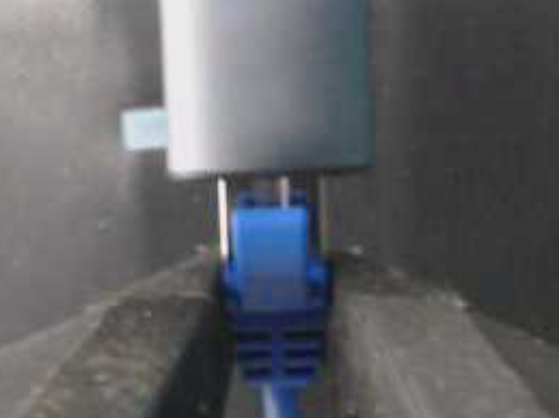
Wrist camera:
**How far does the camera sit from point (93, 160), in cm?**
22.8

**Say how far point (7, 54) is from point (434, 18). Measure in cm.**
7.0

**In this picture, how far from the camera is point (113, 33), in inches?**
9.1

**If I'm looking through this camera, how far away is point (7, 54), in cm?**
23.2

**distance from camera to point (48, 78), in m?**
0.231

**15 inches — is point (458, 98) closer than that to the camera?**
yes

